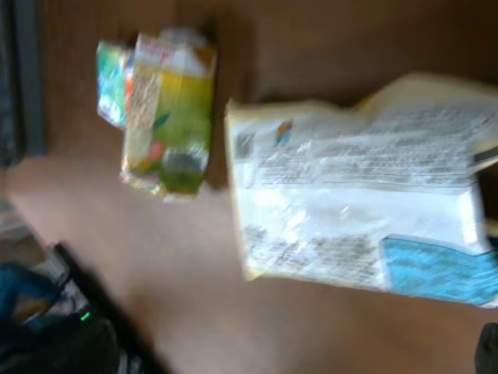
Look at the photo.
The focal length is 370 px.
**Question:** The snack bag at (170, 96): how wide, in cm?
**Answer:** 6.5 centimeters

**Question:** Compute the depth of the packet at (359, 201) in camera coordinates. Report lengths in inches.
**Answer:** 7.3 inches

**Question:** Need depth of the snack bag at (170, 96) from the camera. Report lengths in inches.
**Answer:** 11.3 inches

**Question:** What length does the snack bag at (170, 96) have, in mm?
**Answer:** 126 millimeters

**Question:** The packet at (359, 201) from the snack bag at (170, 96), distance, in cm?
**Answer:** 18.5 centimeters

